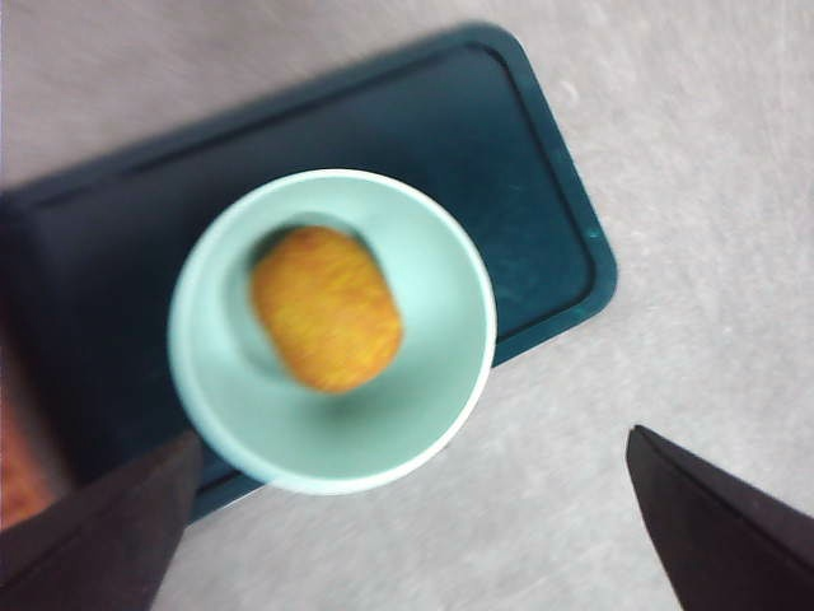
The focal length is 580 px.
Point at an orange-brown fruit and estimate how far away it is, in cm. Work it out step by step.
Pixel: (327, 326)
Edges: (286, 234), (365, 381)
Apparent size = sqrt((365 - 286)^2 + (381 - 234)^2) = 167 px
True size: about 6.8 cm
Depth = focal length * true size / apparent size = 580 * 6.8 / 167 = 23.6 cm
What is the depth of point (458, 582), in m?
0.28
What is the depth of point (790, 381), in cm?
32.7
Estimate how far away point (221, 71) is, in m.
0.28
